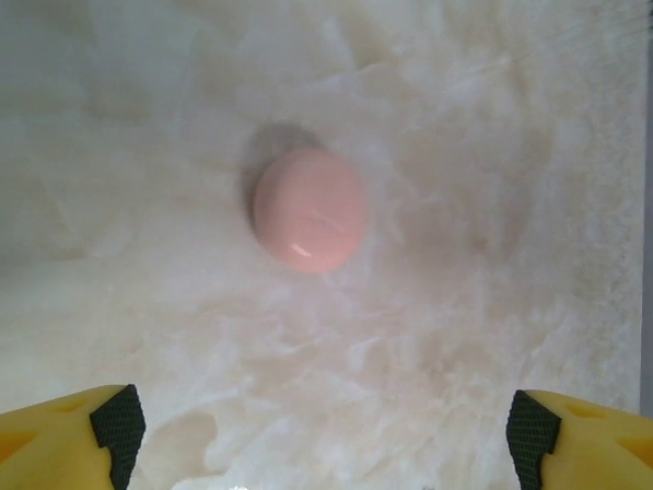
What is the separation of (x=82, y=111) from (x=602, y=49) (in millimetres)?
483

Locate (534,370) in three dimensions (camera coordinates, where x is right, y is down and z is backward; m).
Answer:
(0.161, 0.097, -0.331)

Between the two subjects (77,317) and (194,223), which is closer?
(77,317)

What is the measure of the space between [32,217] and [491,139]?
0.865 feet

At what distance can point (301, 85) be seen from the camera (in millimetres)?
184

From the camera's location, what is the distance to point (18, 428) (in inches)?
2.65

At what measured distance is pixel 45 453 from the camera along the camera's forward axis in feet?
0.20

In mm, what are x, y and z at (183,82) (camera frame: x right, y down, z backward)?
(-50, -57, -151)

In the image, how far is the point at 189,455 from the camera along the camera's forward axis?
151 millimetres

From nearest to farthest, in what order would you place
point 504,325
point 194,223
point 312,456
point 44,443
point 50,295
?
point 44,443, point 50,295, point 194,223, point 312,456, point 504,325

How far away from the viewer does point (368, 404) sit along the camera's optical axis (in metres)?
0.21

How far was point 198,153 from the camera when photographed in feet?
0.51

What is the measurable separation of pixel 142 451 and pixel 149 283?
0.184ft

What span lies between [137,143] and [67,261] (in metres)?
0.04

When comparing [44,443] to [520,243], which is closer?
[44,443]

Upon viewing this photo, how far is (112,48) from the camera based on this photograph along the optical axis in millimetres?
135

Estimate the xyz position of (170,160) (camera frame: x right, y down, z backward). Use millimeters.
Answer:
(-54, -29, -147)

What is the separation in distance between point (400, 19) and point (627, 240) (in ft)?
1.35

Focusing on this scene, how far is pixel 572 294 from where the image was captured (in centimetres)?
38.2

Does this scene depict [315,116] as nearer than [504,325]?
Yes

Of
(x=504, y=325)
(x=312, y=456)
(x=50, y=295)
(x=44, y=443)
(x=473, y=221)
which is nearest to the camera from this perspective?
(x=44, y=443)

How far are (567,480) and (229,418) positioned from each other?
123mm

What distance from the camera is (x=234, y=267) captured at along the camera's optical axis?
0.16m
